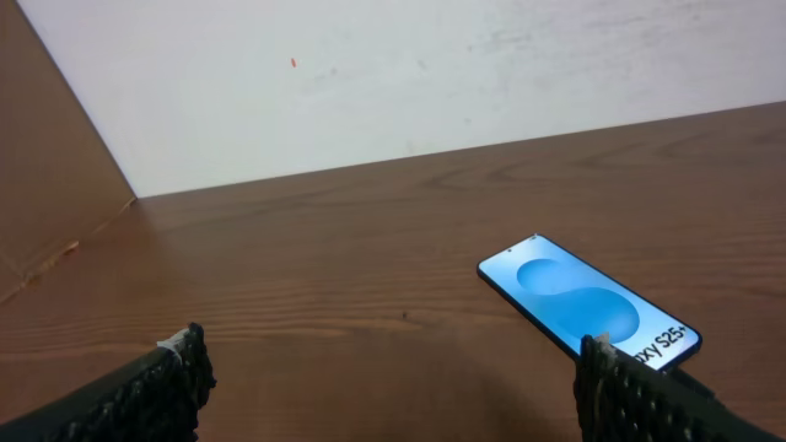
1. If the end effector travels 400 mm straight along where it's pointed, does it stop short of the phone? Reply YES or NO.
NO
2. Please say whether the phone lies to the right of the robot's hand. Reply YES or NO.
YES
